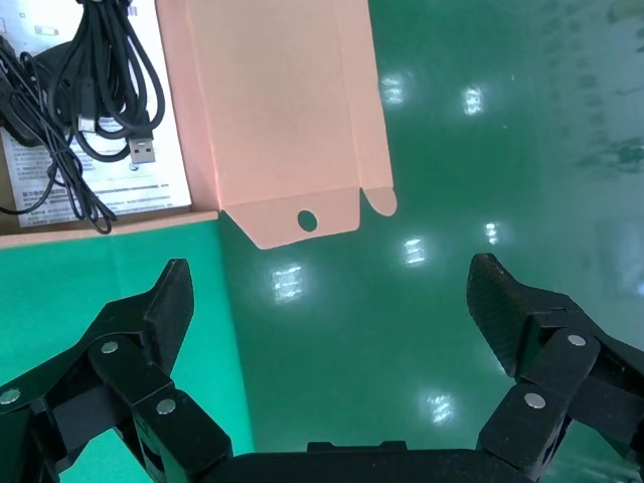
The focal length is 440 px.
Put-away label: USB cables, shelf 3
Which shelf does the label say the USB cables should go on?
Shelf 3
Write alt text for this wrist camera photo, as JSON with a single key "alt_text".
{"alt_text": "Open black robot gripper above a shiny green surface, with an open cardboard box of black cables and printed paper at the upper left."}
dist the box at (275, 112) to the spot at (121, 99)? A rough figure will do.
About 14 cm.
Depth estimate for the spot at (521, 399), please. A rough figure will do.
About 8 cm.
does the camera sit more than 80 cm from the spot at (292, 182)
No.
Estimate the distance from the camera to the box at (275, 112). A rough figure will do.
About 43 cm.
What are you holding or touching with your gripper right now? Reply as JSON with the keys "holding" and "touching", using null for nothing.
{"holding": null, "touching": null}
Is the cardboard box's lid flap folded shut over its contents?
No, the flap is folded open.
